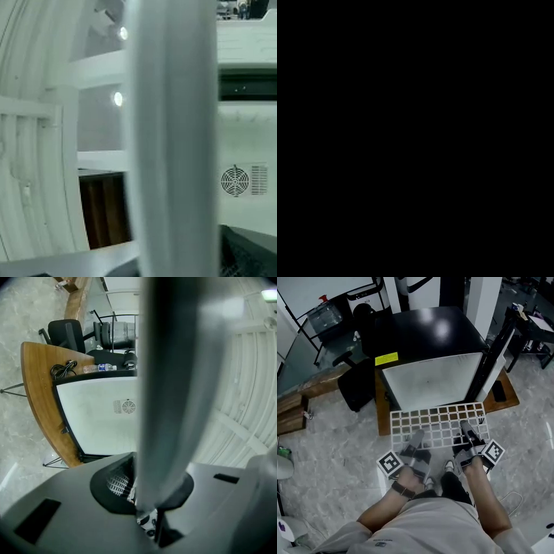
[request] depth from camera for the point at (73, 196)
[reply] About 1.826 metres from the camera.
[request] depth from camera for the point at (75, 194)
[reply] About 1.855 metres from the camera.
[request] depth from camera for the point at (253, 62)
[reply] About 0.214 metres from the camera.
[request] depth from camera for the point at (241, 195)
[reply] About 0.416 metres from the camera.
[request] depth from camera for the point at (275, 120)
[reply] About 0.370 metres from the camera.
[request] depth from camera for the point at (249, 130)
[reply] About 0.409 metres from the camera.
